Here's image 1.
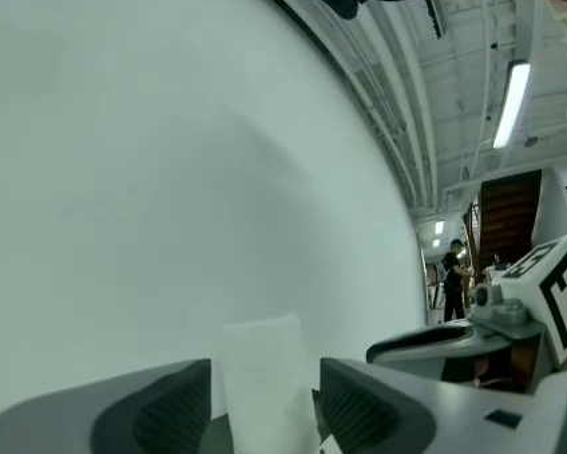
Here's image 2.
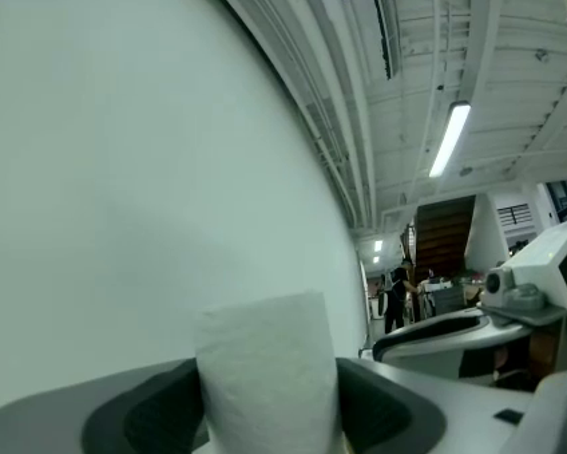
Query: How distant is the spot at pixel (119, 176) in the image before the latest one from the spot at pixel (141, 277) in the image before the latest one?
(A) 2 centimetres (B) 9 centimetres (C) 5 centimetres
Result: (B) 9 centimetres
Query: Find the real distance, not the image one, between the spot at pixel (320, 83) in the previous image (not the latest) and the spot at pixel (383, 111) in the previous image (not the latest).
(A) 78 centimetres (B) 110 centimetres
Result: (B) 110 centimetres
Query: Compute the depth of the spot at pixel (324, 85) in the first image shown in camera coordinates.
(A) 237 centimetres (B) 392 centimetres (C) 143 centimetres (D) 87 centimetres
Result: (D) 87 centimetres
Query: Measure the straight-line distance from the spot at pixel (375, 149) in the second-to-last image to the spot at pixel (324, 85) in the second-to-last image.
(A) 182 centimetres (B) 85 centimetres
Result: (B) 85 centimetres
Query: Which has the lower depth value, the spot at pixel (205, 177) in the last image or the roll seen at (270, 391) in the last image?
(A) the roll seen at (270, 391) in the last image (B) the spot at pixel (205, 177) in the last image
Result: (A) the roll seen at (270, 391) in the last image
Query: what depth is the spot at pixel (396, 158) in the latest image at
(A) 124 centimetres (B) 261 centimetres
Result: (B) 261 centimetres
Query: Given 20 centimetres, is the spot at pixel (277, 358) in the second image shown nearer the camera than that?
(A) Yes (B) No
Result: (A) Yes
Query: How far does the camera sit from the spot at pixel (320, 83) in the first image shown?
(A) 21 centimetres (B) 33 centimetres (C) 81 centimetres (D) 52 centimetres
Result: (C) 81 centimetres
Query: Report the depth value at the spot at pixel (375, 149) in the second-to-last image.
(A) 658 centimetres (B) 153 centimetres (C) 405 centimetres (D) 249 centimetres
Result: (B) 153 centimetres
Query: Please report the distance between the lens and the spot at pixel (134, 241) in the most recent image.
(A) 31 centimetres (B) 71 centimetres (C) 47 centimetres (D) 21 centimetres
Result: (D) 21 centimetres
